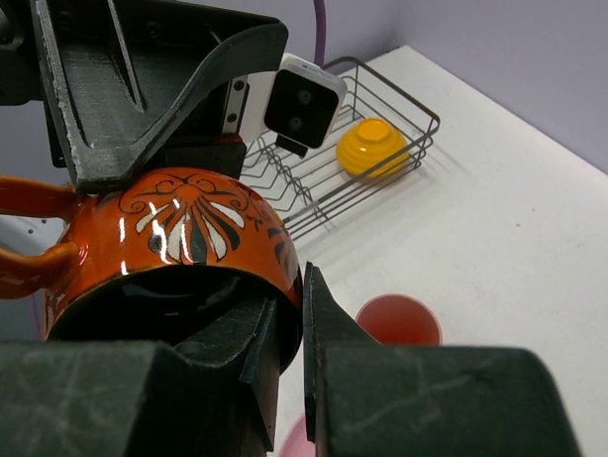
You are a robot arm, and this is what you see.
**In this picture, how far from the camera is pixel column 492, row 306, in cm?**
That's 52.0 cm.

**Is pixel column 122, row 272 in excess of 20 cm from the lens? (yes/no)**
no

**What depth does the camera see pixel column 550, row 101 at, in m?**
Its depth is about 0.640 m.

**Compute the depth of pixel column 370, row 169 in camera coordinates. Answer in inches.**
It's about 22.4 in away.

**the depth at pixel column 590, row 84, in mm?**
569 mm or so.

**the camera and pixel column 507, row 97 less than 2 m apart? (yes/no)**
yes

